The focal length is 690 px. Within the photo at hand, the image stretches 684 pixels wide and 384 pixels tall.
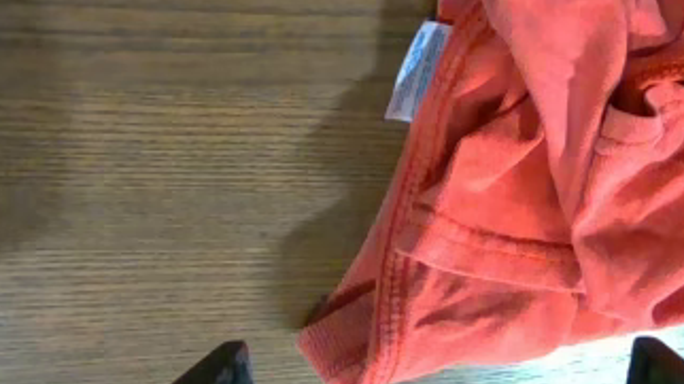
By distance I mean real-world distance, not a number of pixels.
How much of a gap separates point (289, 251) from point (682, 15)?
144 mm

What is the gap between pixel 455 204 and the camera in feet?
0.664

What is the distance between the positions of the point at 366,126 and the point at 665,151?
3.72 inches

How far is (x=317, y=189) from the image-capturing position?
224 mm

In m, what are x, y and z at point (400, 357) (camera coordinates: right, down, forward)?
(0.019, 0.052, 0.224)

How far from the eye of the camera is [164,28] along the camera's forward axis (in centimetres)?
20.3

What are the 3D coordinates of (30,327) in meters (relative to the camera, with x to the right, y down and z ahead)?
(-0.089, 0.039, 0.219)

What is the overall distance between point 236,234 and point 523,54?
10.4 cm

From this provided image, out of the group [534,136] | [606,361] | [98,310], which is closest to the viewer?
[534,136]

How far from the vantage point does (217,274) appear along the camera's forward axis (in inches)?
8.89

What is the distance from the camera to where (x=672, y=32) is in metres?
0.196

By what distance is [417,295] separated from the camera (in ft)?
0.703

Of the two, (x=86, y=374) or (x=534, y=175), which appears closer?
(x=534, y=175)

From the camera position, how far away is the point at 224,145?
0.706ft

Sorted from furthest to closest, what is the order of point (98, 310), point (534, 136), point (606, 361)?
point (606, 361)
point (98, 310)
point (534, 136)

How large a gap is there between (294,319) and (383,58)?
0.296ft

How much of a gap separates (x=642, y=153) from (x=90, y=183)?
161mm

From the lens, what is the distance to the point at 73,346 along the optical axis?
0.732 ft

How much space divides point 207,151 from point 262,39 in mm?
38

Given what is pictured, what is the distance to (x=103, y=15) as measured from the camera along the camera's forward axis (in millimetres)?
199

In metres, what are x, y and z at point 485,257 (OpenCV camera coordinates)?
(0.044, 0.020, 0.209)

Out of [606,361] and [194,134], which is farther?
[606,361]
